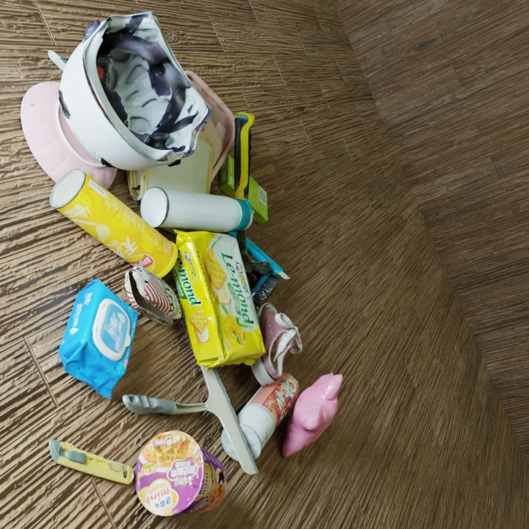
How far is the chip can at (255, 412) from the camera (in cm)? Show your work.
Opposite edges: (295, 379), (229, 456)
Physical span across the view ≈ 18.0 cm
Span in the image = √((295 - 229)² + (456 - 379)²) = 101 px
Focal length ≈ 670 px
Depth = focal length · physical span / span in the image = 670 · 18.0 / 101 = 119.4 cm
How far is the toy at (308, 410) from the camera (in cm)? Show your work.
Opposite edges: (342, 375), (283, 456)
Physical span across the view ≈ 19.0 cm
Span in the image = √((342 - 283)² + (456 - 375)²) = 100 px
Depth = focal length · physical span / span in the image = 670 · 19.0 / 100 = 127.3 cm
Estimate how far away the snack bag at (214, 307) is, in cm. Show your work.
Opposite edges: (200, 230), (231, 364)
Physical span across the view ≈ 23.3 cm
Span in the image = √((231 - 200)² + (364 - 230)²) = 138 px
Depth = focal length · physical span / span in the image = 670 · 23.3 / 138 = 113.1 cm
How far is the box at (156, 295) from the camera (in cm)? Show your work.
Opposite edges: (124, 277), (182, 316)
Physical span across the view ≈ 10.7 cm
Span in the image = √((182 - 124)² + (316 - 277)²) = 70 px
Depth = focal length · physical span / span in the image = 670 · 10.7 / 70 = 102.4 cm
